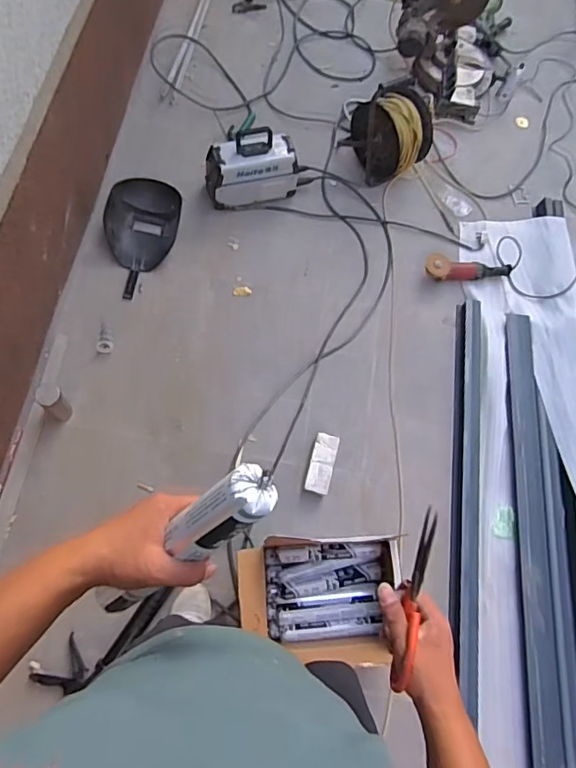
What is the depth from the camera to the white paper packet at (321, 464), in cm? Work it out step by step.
Opposite edges: (328, 434), (314, 494)
Real span across the view: about 19.1 cm
Apparent span = sqrt((328 - 314)^2 + (494 - 434)^2) = 62 px
Focal length: about 510 px
Distance from the camera = focal length * real span / apparent span = 510 * 19.1 / 62 = 157.1 cm
